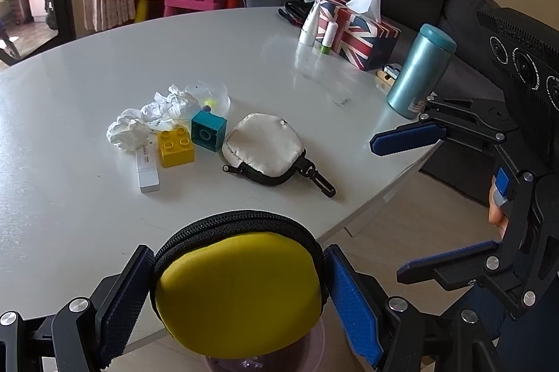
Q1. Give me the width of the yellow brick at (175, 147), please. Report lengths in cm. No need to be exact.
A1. 3 centimeters

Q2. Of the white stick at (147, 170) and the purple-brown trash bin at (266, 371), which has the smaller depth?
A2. the white stick

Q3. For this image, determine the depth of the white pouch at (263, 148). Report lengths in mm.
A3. 267 millimeters

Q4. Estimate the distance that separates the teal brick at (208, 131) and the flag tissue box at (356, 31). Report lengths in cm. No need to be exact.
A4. 37 centimeters

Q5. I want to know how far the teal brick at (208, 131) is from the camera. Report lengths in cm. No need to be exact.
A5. 26 centimeters

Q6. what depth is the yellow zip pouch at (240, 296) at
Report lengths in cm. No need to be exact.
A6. 10 centimeters

